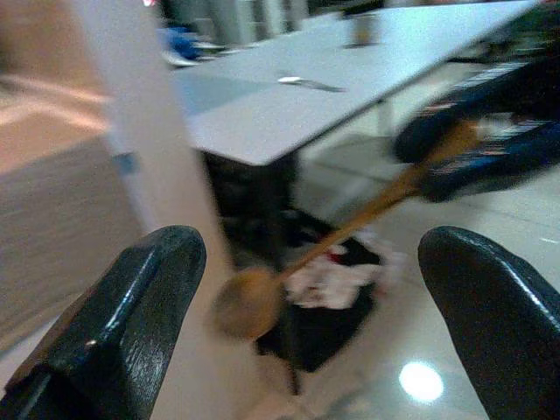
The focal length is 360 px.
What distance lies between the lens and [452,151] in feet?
0.499

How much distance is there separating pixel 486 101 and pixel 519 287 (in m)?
0.113

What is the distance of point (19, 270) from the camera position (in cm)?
42.2

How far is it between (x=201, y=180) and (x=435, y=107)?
474mm

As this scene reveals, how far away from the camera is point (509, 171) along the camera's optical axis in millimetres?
142

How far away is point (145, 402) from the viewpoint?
70 millimetres

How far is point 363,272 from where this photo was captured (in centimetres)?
97.1

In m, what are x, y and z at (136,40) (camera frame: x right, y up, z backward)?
(-0.178, 0.207, -0.435)

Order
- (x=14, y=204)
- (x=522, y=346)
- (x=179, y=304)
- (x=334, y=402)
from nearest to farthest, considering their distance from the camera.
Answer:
(x=522, y=346) < (x=179, y=304) < (x=14, y=204) < (x=334, y=402)

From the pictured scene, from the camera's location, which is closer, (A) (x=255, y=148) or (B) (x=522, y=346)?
(B) (x=522, y=346)

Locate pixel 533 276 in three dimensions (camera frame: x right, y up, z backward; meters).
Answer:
(0.051, -0.014, -0.071)

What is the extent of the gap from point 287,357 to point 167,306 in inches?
32.35

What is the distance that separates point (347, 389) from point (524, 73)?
931mm

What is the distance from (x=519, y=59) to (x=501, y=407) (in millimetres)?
149

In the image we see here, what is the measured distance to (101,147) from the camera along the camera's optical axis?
1.455ft

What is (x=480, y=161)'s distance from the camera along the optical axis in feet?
0.467

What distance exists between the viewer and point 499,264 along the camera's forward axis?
0.075 metres

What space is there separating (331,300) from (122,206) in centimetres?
59.7

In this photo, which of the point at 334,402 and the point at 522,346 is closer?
the point at 522,346

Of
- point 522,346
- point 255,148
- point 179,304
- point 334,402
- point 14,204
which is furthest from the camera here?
point 334,402

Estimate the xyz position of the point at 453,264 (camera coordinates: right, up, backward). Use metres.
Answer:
(0.043, -0.014, -0.088)

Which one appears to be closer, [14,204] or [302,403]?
[14,204]

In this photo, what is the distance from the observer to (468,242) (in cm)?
8.5
